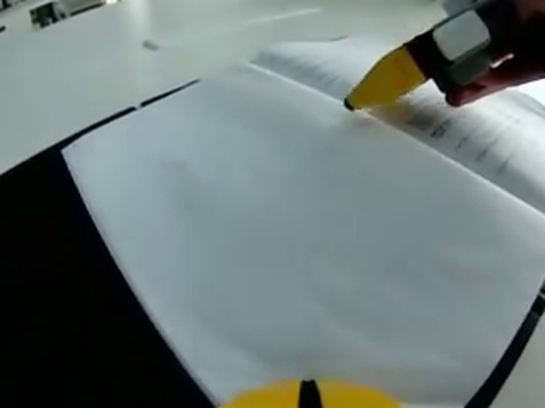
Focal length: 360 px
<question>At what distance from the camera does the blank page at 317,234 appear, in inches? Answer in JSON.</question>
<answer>{"value_in": 6.7}</answer>
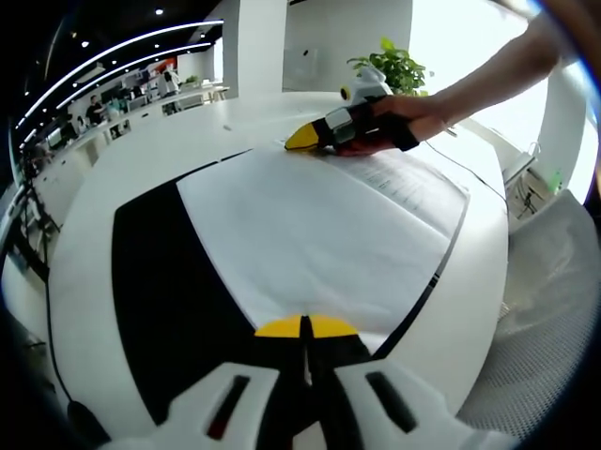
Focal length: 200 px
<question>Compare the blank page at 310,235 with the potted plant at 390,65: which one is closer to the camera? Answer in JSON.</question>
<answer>{"value": "blank page"}</answer>
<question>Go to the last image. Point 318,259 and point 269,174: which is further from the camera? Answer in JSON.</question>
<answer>{"value": "point 269,174"}</answer>
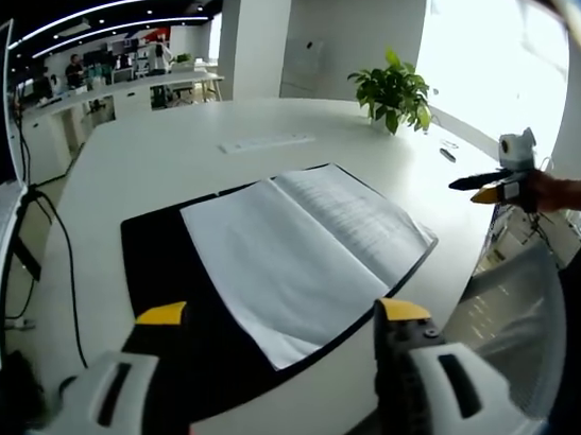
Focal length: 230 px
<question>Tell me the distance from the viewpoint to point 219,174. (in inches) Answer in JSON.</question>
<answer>{"value_in": 17.6}</answer>
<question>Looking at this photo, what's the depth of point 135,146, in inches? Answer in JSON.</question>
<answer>{"value_in": 20.2}</answer>
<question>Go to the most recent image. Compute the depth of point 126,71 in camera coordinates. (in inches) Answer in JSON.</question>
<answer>{"value_in": 97.9}</answer>
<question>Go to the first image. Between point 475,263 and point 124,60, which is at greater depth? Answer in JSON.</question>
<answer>{"value": "point 124,60"}</answer>
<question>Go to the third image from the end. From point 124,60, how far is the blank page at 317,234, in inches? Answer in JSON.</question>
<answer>{"value_in": 14.2}</answer>
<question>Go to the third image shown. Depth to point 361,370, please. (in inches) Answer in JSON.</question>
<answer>{"value_in": 7.6}</answer>
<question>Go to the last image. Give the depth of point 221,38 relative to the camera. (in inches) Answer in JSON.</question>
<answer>{"value_in": 87.3}</answer>
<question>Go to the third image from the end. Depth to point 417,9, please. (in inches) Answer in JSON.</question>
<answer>{"value_in": 23.5}</answer>
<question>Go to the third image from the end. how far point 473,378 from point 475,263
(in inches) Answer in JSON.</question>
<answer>{"value_in": 2.3}</answer>
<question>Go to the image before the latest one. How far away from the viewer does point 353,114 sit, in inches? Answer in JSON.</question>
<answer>{"value_in": 9.0}</answer>
